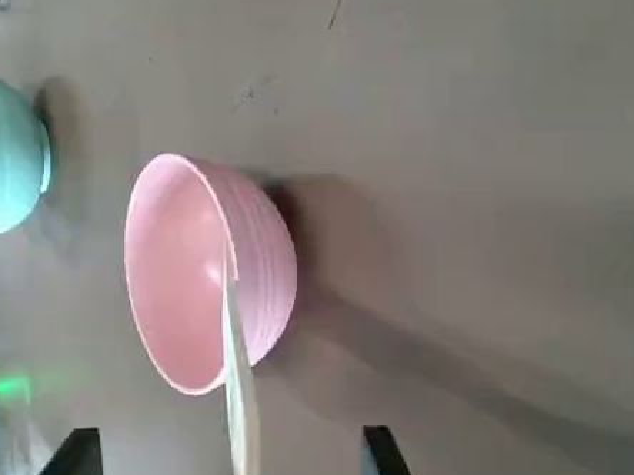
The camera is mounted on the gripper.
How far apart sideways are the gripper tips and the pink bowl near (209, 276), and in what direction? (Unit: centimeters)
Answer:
2.5 cm left
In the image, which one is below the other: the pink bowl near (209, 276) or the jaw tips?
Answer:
The jaw tips
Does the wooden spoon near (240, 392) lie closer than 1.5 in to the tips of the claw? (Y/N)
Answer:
Y
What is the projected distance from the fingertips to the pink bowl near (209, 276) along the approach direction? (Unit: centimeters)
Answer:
About 17.4 cm
